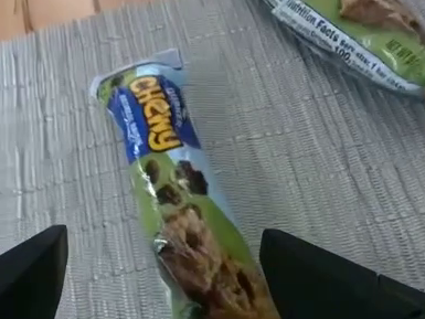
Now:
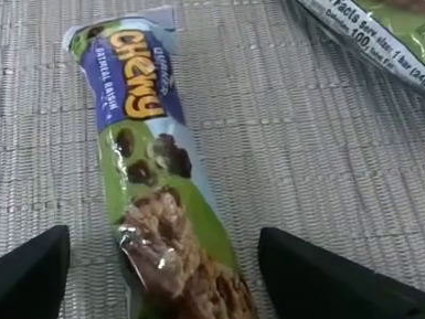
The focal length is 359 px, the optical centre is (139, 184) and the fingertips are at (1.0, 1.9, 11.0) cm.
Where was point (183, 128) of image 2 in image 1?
[198, 152]
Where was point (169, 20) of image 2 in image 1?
[176, 60]
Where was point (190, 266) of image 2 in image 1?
[214, 266]
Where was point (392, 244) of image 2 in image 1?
[390, 228]
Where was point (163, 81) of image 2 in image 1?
[177, 115]
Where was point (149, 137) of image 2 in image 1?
[171, 165]
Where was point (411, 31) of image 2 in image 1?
[382, 46]
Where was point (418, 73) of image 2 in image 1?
[393, 81]
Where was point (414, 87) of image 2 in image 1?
[393, 92]
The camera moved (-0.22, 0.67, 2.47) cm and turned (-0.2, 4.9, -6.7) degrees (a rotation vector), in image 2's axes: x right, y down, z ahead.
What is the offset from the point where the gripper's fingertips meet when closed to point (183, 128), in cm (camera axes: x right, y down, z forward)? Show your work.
Same point in image 1: (198, 152)
Lens distortion: small
Corrected for the turn = (198, 152) rotated by (0.2, -4.9, 6.7) degrees = (170, 156)
Disparity in y = 156 - 128 = 28 px
Pixels from centre = 156 - 184 = -28 px
Depth = (focal length · move down - pixels from centre · move ahead) / disparity = (359 · 0.67 - (-28) · 2.47) / 28 = (240.53 - (-69.16)) / 28 = 309.69 / 28 = 11.1 cm
Right of the camera = (x - centre x) · depth / focal length = (183 - 139) · 11.1 / 359 = 1.4 cm
Down from the camera = (y - centre y) · depth / focal length = (128 - 184) · 11.1 / 359 = -1.7 cm
Offset = (right, down, depth) - fingertips = (1.4, -1.7, 11.1) - (1.0, 1.9, 11.0) = (0.4, -3.6, 0.1) cm
Would closing now pinch that exact spot? no
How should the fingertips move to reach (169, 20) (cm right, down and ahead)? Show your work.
Same point in image 1: (176, 60)
Lens distortion: small
Corrected for the turn = (176, 60) rotated by (0.2, -4.9, 6.7) degrees = (159, 63)
Disparity in y = 63 - 20 = 43 px
Pixels from centre = 63 - 184 = -121 px
Depth = (focal length · move down - pixels from centre · move ahead) / disparity = (359 · 0.67 - (-121) · 2.47) / 43 = (240.53 - (-298.87)) / 43 = 539.4 / 43 = 12.5 cm
Right of the camera = (x - centre x) · depth / focal length = (169 - 139) · 12.5 / 359 = 1.0 cm
Down from the camera = (y - centre y) · depth / focal length = (20 - 184) · 12.5 / 359 = -5.7 cm
Offset = (right, down, depth) - fingertips = (1.0, -5.7, 12.5) - (1.0, 1.9, 11.0) = (0.0, -7.6, 1.5) cm
Would closing now pinch that exact spot? no
